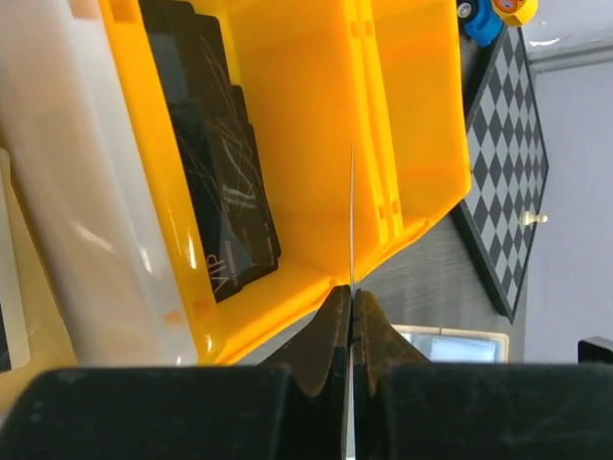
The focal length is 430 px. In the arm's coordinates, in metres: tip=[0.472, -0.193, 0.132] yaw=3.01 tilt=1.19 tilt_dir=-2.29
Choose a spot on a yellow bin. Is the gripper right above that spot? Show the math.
Yellow bin: pixel (414, 121)
Going straight down, the gripper lands at: (184, 281)
Error right in the image ≈ 0.163 m
Error up in the image ≈ 0.110 m
Image right, in the arm's axes = (cos(yaw), sin(yaw)) = (cos(3.01), sin(3.01)) = (-0.991, 0.131)
Image up, in the arm's axes = (-sin(yaw), cos(yaw)) = (-0.131, -0.991)
Move = error right × image right + error up × image up = 0.163 × (-0.991, 0.131) + 0.110 × (-0.131, -0.991) = (-0.176, -0.088) m
New position = tip + move = (0.472, -0.193) + (-0.176, -0.088) = (0.296, -0.281) m
Distance to move = √((-0.176)² + (-0.088)²) = 0.197 m
Lined up (within 0.02 m)? 0.197 ≥ 0.02, so no
